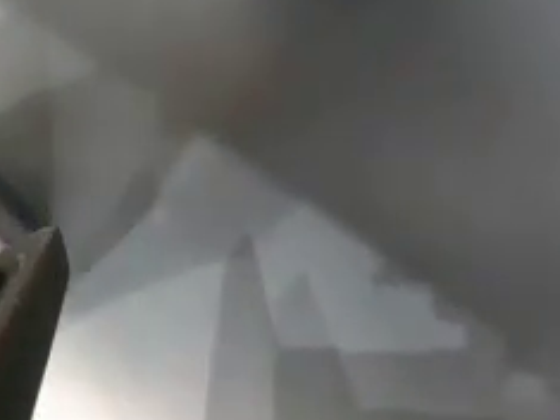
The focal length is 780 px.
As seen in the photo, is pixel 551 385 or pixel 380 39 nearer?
pixel 551 385

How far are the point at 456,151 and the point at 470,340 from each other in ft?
0.217

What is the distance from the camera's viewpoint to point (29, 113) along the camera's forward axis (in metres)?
0.275

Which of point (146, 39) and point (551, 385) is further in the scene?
point (146, 39)

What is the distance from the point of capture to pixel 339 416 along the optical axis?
0.773 feet

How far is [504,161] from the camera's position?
0.267 meters

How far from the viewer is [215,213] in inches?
10.28

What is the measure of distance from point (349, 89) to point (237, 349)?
0.100 metres

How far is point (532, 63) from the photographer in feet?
0.914

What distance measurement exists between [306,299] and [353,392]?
0.033 metres

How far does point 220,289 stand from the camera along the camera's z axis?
0.251 metres

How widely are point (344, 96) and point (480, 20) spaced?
0.190 feet

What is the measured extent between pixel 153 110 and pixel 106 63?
25 millimetres

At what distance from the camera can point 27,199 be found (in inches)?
10.38

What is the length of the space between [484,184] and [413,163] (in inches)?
1.00

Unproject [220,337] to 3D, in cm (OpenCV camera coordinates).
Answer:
(-1.9, 4.1, 24.5)

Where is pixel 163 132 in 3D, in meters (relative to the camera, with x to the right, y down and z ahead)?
(-0.039, -0.026, 0.272)

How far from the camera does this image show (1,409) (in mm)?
97

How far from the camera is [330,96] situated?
277mm

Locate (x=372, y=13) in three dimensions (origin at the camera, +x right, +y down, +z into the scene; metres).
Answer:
(0.034, -0.070, 0.287)
